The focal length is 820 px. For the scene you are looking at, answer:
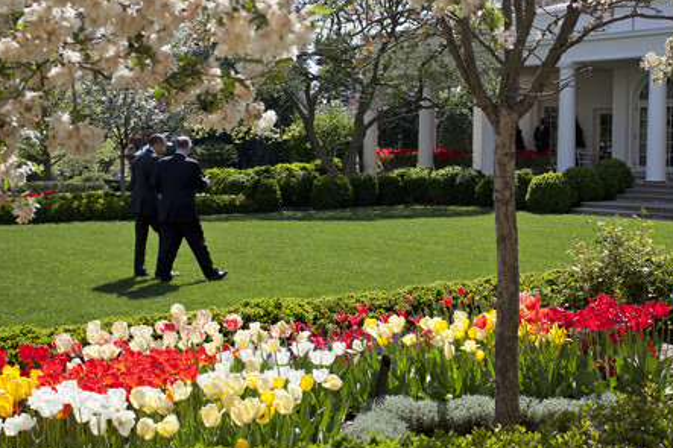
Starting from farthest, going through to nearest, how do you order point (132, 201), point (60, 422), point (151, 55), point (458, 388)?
1. point (132, 201)
2. point (458, 388)
3. point (60, 422)
4. point (151, 55)

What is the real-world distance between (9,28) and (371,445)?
6.56 feet

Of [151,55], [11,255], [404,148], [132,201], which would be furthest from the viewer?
[404,148]

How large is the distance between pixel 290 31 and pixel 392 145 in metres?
33.9

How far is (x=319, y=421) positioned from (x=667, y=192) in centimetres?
1653

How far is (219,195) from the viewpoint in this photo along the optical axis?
65.9ft

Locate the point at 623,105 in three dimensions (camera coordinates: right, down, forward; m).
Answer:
(7.98, -3.29, 22.25)

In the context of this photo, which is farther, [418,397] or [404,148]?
[404,148]

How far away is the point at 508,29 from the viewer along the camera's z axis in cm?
372

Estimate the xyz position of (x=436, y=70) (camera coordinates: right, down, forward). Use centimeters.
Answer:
(266, -406, 2147)

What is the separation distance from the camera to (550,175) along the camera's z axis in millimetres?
17998

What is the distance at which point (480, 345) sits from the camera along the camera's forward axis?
4.91 meters

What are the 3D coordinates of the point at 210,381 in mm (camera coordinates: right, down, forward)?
(-505, 636, 3331)

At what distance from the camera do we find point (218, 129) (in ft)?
8.85

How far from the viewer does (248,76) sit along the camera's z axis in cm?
246

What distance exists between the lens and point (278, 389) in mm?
3548

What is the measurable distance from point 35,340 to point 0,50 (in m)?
3.31

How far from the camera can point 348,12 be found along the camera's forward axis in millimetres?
19724

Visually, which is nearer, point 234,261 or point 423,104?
point 234,261

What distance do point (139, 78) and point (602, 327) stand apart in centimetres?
348

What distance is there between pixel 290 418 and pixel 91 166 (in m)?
35.5

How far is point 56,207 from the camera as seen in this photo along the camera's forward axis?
1781cm

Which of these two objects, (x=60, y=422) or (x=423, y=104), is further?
(x=423, y=104)
